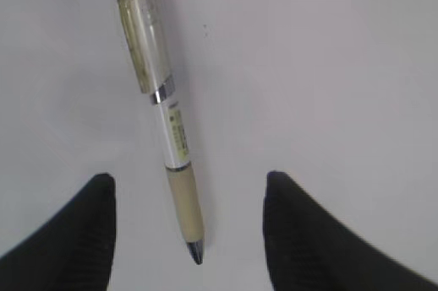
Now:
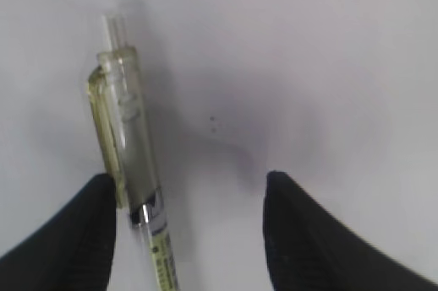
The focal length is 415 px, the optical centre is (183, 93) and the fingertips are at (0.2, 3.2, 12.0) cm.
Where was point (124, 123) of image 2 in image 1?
[145, 27]
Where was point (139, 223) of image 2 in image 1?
[159, 102]
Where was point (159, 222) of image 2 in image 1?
[173, 99]
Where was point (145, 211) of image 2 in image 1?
[161, 90]
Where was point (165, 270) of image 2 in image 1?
[179, 134]
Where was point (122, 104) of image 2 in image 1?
[143, 12]
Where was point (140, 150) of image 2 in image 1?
[157, 47]
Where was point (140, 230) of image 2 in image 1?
[160, 105]
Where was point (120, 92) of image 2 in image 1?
[141, 3]
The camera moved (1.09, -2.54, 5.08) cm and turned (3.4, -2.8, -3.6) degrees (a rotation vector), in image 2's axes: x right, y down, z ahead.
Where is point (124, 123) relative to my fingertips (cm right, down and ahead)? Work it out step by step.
In image 1: (145, 27)
Lens distortion: small
With the camera's turn undone = (145, 27) rotated by (-3.4, 2.8, 3.6) degrees = (169, 51)
Parallax in y = 51 - 123 = -72 px
Pixels from centre = 51 - 93 = -42 px
Depth = (focal length * move down - pixels from centre * move ahead) / parallax = (415 * (-2.54) - (-42) * 5.08) / (-72) = (-1054.1 - (-213.36)) / (-72) = -840.74 / (-72) = 11.7 cm
Right of the camera = (x - centre x) * depth / focal length = (124 - 183) * 11.7 / 415 = -1.7 cm
Down from the camera = (y - centre y) * depth / focal length = (123 - 93) * 11.7 / 415 = 0.8 cm
From the fingertips = (right, down, depth) - fingertips = (-1.7, 0.8, 11.7) - (0.2, 3.2, 12.0) = (-1.9, -2.4, -0.3) cm
Between the fingers? no
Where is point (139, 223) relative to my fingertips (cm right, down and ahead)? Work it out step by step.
In image 1: (159, 102)
Lens distortion: small
With the camera's turn undone = (159, 102) rotated by (-3.4, 2.8, 3.6) degrees = (178, 126)
Parallax in y = 126 - 223 = -97 px
Pixels from centre = 126 - 93 = 33 px
Depth = (focal length * move down - pixels from centre * move ahead) / parallax = (415 * (-2.54) - 33 * 5.08) / (-97) = (-1054.1 - 167.64) / (-97) = -1221.74 / (-97) = 12.6 cm
Right of the camera = (x - centre x) * depth / focal length = (139 - 183) * 12.6 / 415 = -1.3 cm
Down from the camera = (y - centre y) * depth / focal length = (223 - 93) * 12.6 / 415 = 3.9 cm
From the fingertips = (right, down, depth) - fingertips = (-1.3, 3.9, 12.6) - (0.2, 3.2, 12.0) = (-1.5, 0.7, 0.6) cm
Between the fingers? yes
